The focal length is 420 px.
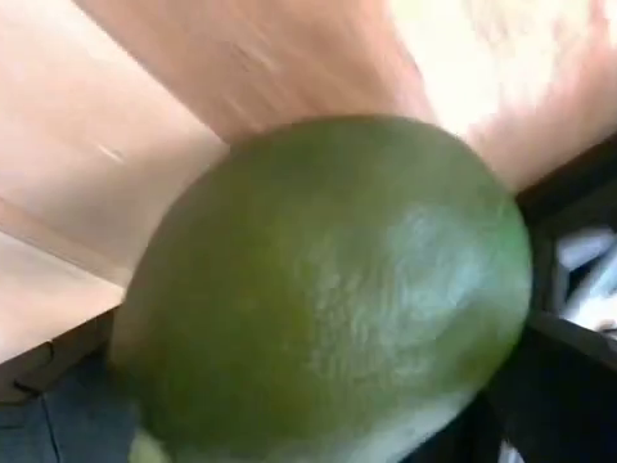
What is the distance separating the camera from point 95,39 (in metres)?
0.069

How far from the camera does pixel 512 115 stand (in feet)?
0.367

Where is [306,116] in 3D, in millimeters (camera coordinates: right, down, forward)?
(-1, -26, 93)

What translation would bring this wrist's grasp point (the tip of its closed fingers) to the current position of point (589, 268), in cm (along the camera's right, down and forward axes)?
(7.9, -0.7, 1.7)

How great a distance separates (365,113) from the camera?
0.319ft

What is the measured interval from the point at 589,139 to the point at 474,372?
0.089m

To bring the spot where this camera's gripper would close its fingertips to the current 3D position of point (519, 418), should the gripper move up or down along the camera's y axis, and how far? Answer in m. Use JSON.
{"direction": "down", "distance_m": 0.020}

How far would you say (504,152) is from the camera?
121 millimetres

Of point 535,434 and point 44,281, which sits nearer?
point 535,434

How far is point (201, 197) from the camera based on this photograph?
71 millimetres

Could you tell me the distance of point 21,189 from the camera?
0.084 m

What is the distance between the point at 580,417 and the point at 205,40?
0.092 m

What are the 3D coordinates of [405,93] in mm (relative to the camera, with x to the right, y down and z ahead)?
(22, -32, 97)

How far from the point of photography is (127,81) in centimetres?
7.6

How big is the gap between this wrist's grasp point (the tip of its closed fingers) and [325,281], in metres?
0.046

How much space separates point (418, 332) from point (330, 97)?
52mm

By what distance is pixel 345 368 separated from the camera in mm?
66

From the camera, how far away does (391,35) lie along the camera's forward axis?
8.5 centimetres

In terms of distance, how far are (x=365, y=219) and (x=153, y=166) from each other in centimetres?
5.1

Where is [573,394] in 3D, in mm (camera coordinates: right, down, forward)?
(45, 28, 73)

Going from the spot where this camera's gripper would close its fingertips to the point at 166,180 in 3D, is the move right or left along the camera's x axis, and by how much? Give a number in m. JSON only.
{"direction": "left", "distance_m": 0.035}

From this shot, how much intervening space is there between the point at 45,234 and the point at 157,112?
42 millimetres

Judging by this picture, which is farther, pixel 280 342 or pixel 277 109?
pixel 277 109
